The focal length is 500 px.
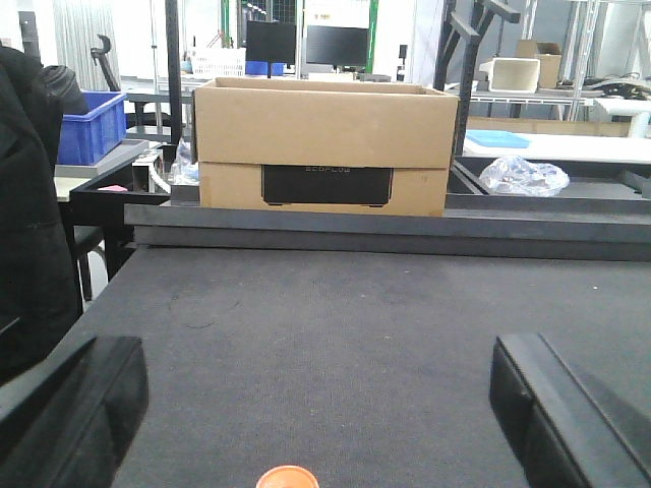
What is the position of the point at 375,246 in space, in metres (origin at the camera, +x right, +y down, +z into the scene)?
(0.112, 0.046, 0.923)

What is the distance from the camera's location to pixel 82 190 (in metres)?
1.24

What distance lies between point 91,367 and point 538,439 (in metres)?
0.08

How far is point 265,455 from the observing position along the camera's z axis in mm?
473

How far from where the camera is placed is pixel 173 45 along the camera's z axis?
66.54 inches

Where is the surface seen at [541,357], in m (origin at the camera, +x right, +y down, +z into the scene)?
(0.043, 0.026, 0.096)

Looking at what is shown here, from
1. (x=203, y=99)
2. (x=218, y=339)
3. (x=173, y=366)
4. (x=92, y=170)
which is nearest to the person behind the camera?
(x=173, y=366)

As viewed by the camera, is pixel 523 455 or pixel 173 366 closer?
pixel 523 455

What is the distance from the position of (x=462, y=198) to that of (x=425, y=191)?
0.25 meters

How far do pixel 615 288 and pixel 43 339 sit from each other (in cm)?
105.0

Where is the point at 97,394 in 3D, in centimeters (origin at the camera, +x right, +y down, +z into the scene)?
(-3.8, 3.0, 8.7)

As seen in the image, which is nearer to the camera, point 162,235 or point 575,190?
point 162,235

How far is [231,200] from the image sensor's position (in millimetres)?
898

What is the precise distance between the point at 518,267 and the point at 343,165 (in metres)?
0.36

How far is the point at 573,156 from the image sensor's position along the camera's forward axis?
200.0cm

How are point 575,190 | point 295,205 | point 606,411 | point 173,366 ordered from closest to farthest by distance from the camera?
point 606,411
point 173,366
point 295,205
point 575,190

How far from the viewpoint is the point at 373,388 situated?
57.1 cm

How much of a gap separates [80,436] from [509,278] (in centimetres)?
86.3

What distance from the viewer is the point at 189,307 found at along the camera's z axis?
0.72 m

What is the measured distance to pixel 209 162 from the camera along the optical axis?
87.0 cm

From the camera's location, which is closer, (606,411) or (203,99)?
(606,411)

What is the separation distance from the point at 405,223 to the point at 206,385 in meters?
0.48

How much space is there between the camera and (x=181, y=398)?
1.781 feet
